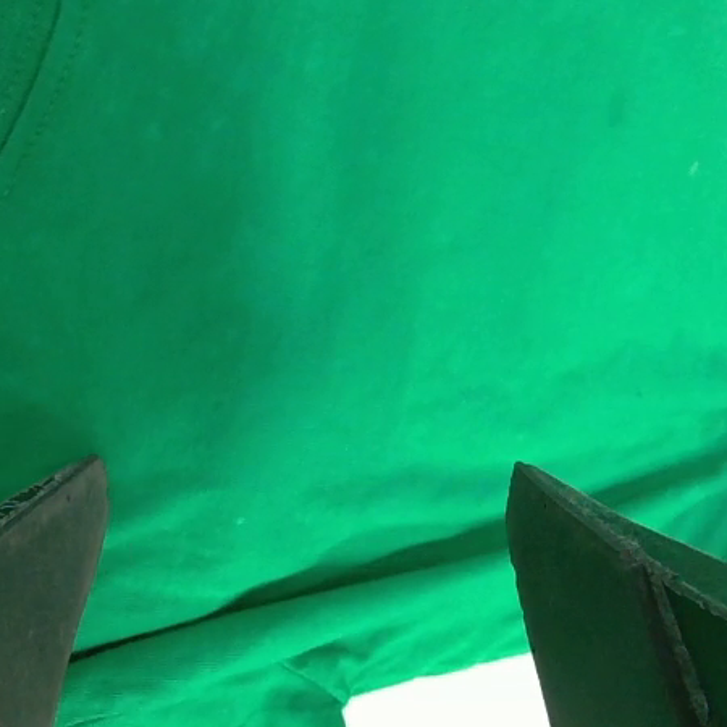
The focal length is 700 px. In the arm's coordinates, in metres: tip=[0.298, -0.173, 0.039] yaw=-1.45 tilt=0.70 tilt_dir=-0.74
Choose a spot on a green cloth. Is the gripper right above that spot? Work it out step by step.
Green cloth: at (323, 254)
Where the gripper would land: (239, 419)
Gap right in the image ~ 0.024 m
Gap up in the image ~ 0.038 m
Image right, in the arm's axes = (cos(yaw), sin(yaw)) = (cos(-1.45), sin(-1.45)) = (0.121, -0.993)
Image up, in the arm's axes = (-sin(yaw), cos(yaw)) = (0.993, 0.121)
Move = gap right * image right + gap up * image up = 0.024 * (0.121, -0.993) + 0.038 * (0.993, 0.121) = (0.041, -0.019) m
New position = tip + move = (0.298, -0.173) + (0.041, -0.019) = (0.339, -0.192) m
Length of the move = sqrt(0.041**2 + (-0.019)**2) = 0.045 m
Lined up (within 0.02 m)? 0.045 >= 0.02, so no
